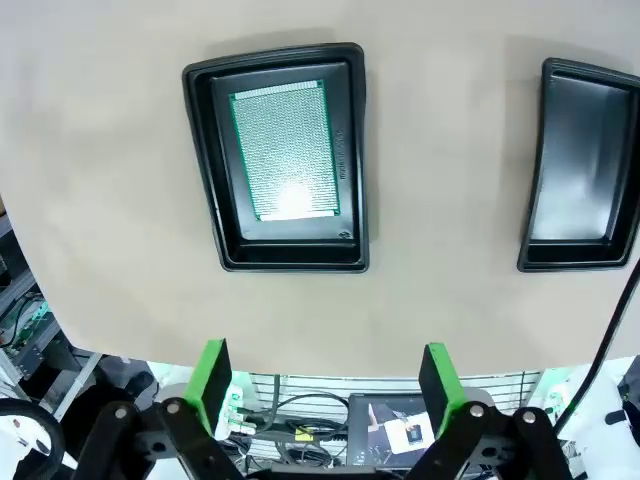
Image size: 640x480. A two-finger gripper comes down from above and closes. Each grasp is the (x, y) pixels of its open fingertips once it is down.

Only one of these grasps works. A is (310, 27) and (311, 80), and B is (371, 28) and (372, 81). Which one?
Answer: A

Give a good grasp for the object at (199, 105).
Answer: [[188, 137], [234, 135]]

